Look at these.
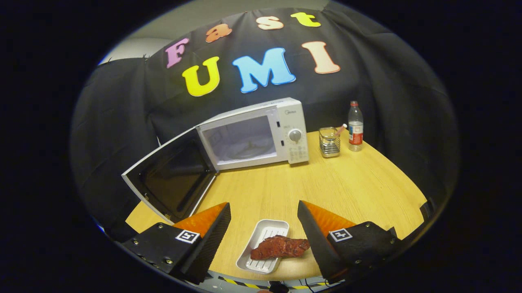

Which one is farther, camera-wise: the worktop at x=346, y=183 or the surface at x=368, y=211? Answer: the worktop at x=346, y=183
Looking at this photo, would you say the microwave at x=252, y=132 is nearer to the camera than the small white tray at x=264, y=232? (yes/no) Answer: no
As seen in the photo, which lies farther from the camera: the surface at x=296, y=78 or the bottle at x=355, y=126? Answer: the surface at x=296, y=78
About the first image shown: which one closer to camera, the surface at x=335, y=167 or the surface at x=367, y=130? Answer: the surface at x=335, y=167
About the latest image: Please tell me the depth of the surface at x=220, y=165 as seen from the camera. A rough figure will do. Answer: 52 centimeters
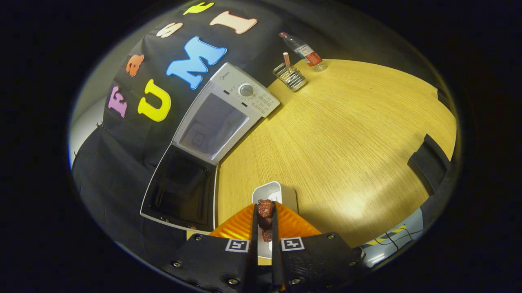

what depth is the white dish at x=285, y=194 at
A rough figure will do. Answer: 19 centimeters
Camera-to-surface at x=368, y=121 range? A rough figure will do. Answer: 17 centimeters
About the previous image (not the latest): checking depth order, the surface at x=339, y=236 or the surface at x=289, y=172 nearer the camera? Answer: the surface at x=339, y=236
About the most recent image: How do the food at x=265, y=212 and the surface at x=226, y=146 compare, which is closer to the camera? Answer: the food at x=265, y=212
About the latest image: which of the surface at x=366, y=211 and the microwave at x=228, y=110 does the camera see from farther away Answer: the microwave at x=228, y=110
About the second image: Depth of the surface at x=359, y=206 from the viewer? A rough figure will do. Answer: 12 centimeters
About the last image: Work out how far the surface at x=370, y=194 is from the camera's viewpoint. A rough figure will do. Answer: 12 centimeters
